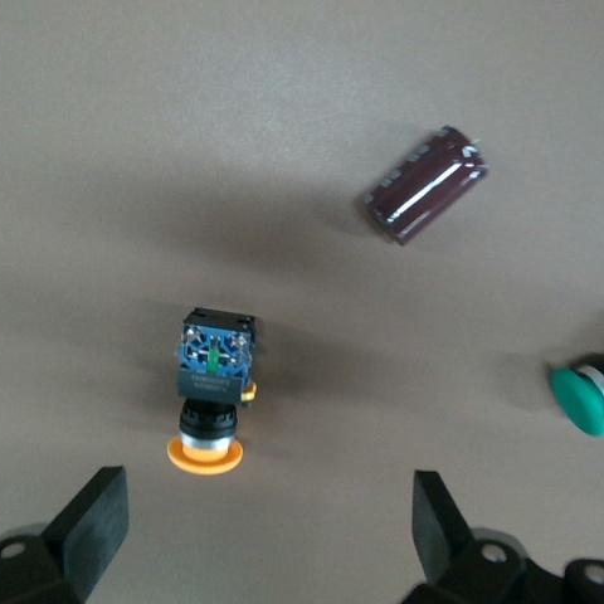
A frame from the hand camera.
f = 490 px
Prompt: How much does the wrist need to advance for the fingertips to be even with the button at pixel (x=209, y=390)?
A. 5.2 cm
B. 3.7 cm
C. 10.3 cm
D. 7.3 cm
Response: D. 7.3 cm

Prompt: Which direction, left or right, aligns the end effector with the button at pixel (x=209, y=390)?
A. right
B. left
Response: B. left

